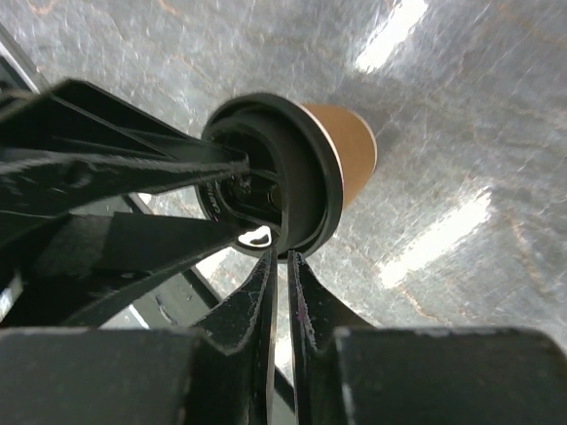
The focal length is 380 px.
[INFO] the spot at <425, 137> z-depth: 9.2 inches.
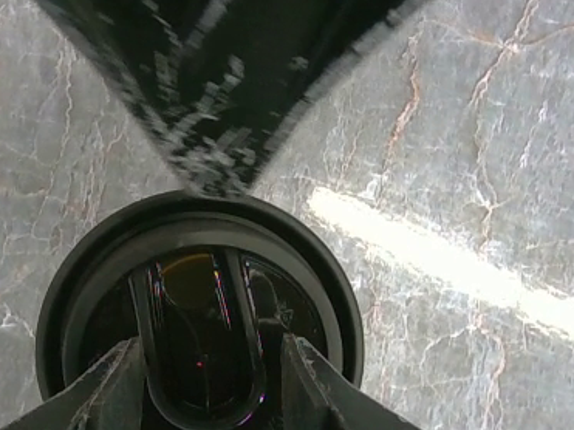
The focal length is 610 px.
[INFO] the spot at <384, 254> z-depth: 10.4 inches.
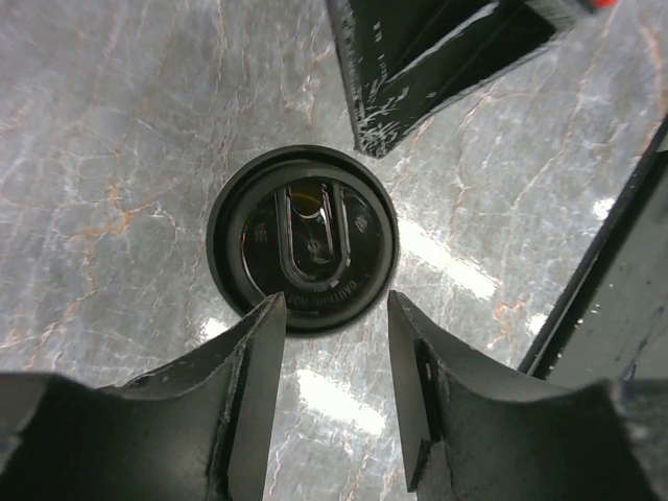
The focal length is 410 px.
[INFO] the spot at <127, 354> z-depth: 10.3 inches.
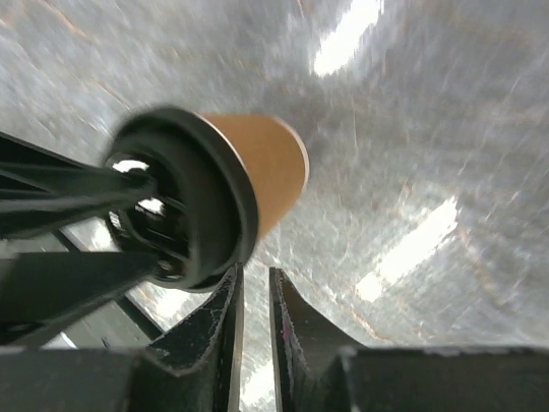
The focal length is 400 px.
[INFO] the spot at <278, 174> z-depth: 7.5 inches.
